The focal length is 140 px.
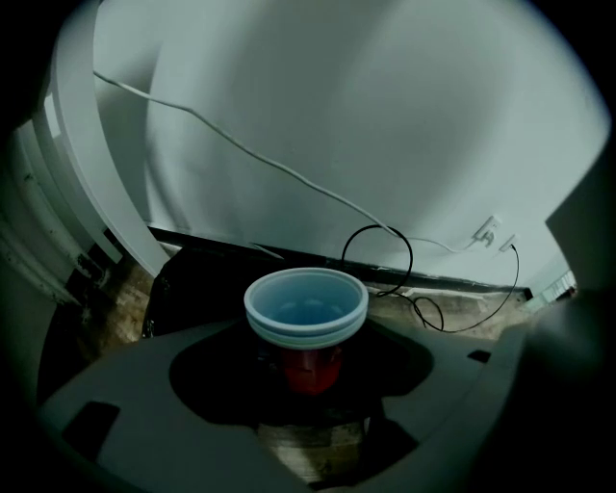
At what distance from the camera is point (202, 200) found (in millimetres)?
325

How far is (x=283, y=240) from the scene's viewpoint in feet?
1.352

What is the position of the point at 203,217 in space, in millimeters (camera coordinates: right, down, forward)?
(-307, -85, 365)

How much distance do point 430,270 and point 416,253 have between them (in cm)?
16.0

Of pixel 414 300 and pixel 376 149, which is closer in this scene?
pixel 376 149

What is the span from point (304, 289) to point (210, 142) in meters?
0.327

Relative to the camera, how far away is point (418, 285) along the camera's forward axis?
1.770 feet

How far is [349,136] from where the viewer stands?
0.683 ft

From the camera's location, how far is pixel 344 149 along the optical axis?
0.742 feet

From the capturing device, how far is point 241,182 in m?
0.287

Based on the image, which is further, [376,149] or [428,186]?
[428,186]

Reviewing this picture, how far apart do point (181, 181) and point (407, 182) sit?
52.8 centimetres

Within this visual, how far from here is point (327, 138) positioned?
0.214m

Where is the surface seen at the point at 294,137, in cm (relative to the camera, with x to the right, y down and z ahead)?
(-2.7, -18.9, 21.7)

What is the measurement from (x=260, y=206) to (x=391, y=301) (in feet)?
1.912

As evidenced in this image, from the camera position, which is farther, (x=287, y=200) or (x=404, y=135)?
(x=287, y=200)

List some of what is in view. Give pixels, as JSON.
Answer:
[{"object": "coiled black cable", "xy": [381, 255]}, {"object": "thin cable", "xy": [243, 148]}]

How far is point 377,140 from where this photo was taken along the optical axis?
20.6 centimetres
